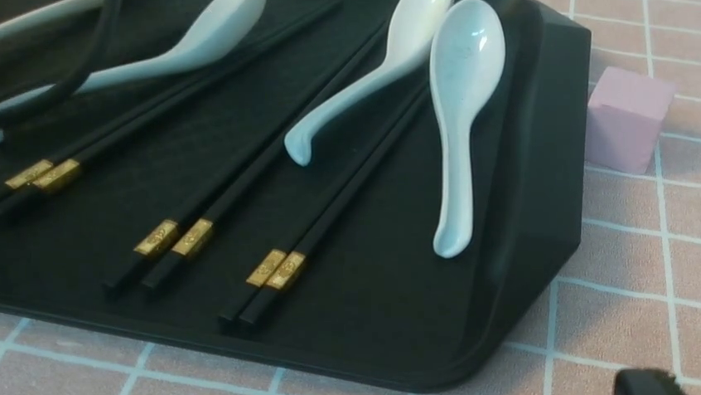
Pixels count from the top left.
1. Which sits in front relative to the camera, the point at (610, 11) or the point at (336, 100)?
the point at (336, 100)
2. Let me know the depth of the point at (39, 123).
38.7 cm
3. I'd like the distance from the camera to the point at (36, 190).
33.8 cm
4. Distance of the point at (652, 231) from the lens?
33.5 cm
